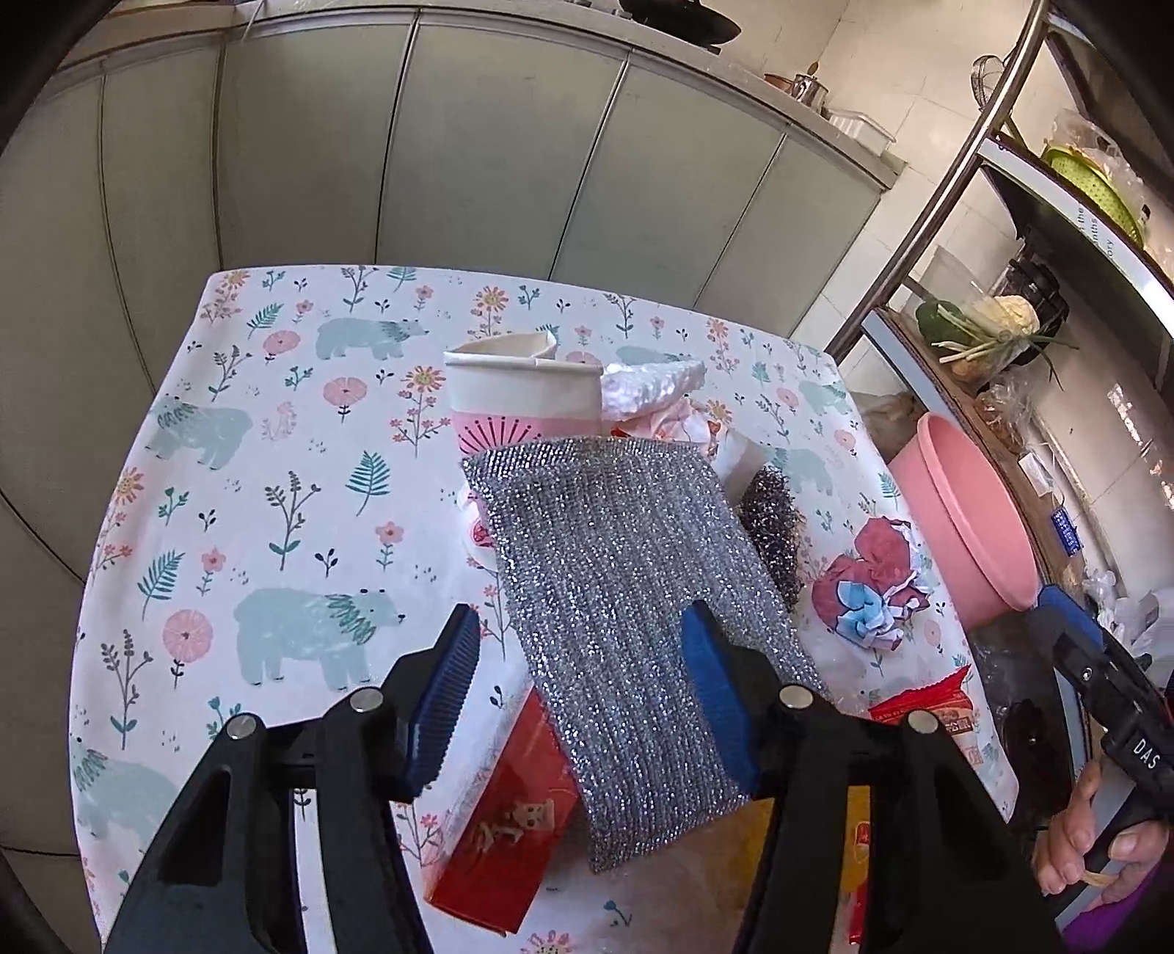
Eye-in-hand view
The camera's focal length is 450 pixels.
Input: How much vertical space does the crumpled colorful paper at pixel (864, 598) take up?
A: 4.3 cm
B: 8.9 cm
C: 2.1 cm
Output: A
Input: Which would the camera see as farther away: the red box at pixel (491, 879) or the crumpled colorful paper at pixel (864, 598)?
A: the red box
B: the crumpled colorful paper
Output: B
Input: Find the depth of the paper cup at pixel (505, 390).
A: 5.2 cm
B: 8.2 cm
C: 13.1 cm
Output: C
